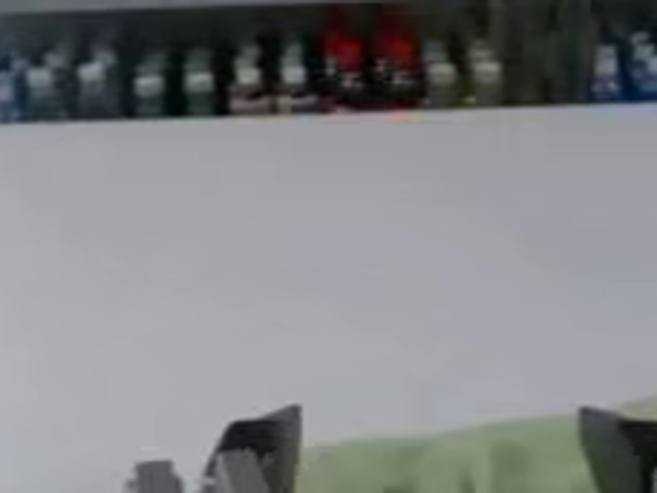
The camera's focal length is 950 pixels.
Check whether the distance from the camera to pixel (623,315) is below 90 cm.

Yes.

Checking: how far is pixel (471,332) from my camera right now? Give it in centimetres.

Somewhere near 38.0 cm.

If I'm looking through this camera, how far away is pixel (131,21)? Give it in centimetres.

Roughly 157.8 cm.

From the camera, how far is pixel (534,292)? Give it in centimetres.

That's 40.5 cm.

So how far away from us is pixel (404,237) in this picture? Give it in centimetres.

44.9 cm.

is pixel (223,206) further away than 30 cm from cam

Yes.

